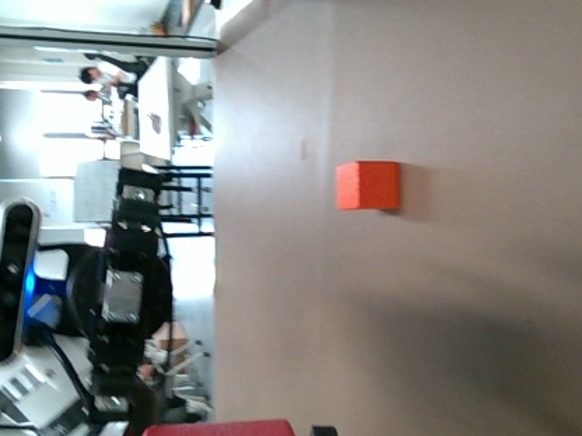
Q: open gripper how much for the red block at pixel (367,185) (inches)? A rough figure will do. Leave out the unit.
A: 2
Q: Give me the longest visible dimension of the red block at pixel (367,185). [inches] A rough figure will do. Leave out the unit.
A: 3
